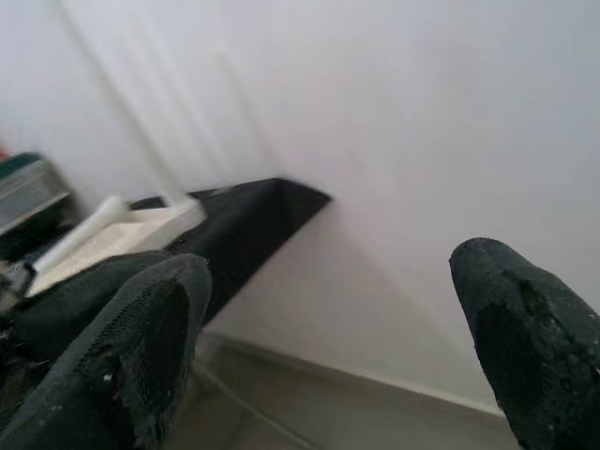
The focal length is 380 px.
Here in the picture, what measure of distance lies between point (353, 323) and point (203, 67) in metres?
0.62

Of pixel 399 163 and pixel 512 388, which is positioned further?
pixel 399 163

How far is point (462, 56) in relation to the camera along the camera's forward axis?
42.3 cm

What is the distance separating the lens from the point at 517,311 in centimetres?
6.9

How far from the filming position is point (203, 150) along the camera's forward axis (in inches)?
31.30

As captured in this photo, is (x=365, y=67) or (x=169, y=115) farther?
(x=169, y=115)

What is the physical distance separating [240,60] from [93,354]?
0.60 meters

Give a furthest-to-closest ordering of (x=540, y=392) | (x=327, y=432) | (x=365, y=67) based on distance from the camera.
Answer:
(x=327, y=432)
(x=365, y=67)
(x=540, y=392)

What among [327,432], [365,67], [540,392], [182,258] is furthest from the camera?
[327,432]

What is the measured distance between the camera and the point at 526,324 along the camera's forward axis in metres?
0.07

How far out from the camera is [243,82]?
0.62 m

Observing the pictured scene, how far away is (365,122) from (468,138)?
140 mm

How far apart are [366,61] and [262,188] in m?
0.31

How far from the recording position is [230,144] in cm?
74.0

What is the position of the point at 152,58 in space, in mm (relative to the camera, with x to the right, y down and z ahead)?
(-276, -302, 706)

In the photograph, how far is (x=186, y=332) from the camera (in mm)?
80

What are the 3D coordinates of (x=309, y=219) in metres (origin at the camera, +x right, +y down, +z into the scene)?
(0.018, -0.002, 0.736)

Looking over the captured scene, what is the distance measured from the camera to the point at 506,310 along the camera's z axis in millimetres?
73

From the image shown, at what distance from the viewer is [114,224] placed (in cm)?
81.3

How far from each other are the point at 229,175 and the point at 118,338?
0.76 metres

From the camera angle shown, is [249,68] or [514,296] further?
[249,68]

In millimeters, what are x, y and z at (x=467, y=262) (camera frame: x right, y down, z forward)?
(41, 10, 92)

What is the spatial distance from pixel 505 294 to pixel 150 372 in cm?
6.8
